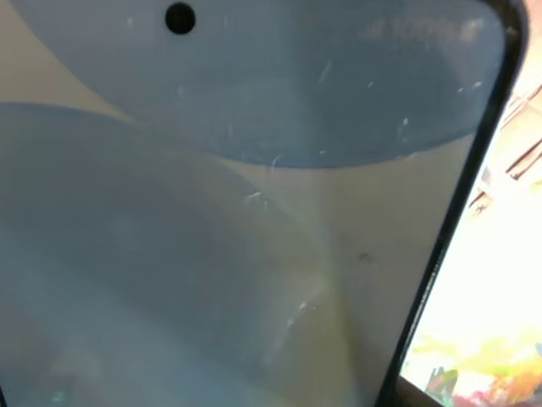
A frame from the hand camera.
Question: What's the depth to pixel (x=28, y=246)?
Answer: About 7.0 cm.

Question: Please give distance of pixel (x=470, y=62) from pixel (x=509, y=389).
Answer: I get 134.5 cm.

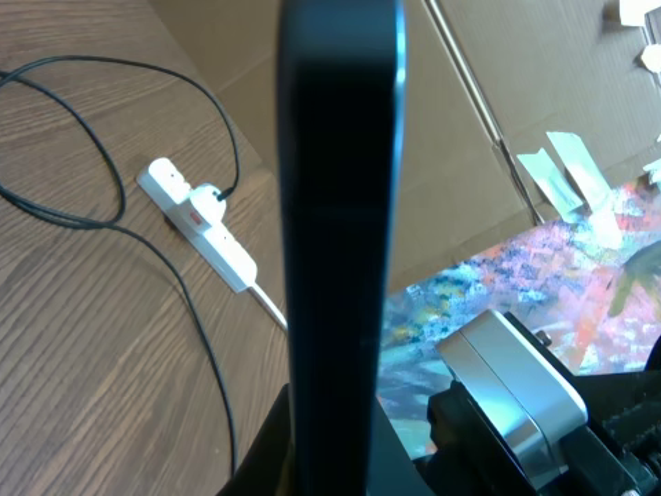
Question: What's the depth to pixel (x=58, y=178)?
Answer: About 45.2 cm.

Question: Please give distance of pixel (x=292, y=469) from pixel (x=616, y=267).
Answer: I get 119.0 cm.

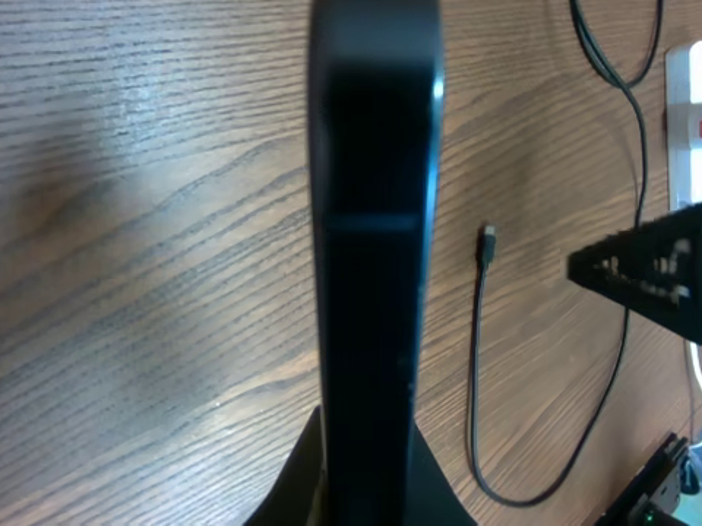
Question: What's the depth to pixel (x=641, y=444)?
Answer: About 56.5 cm.

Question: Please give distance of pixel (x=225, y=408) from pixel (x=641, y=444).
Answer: I get 54.5 cm.

